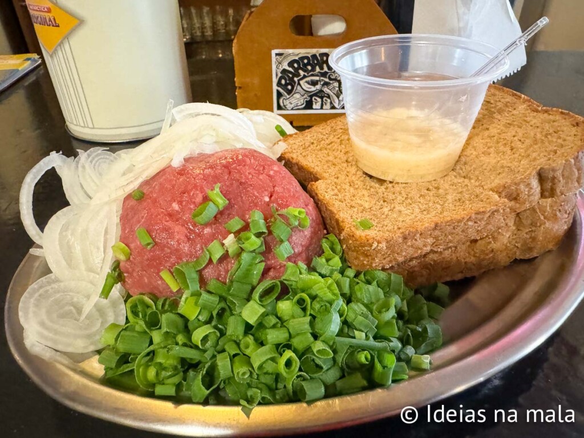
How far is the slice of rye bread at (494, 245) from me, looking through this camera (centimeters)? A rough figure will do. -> Its depth is about 27 cm.
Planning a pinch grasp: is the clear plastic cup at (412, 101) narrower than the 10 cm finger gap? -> Yes
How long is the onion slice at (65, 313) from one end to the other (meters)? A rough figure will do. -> That's around 0.04 m.
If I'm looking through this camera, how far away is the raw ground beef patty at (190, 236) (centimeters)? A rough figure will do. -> It's 24 cm away.
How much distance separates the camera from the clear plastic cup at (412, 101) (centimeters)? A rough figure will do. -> Approximately 27 cm.
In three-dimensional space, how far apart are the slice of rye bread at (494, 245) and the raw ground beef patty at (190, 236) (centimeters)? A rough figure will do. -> About 12 cm.
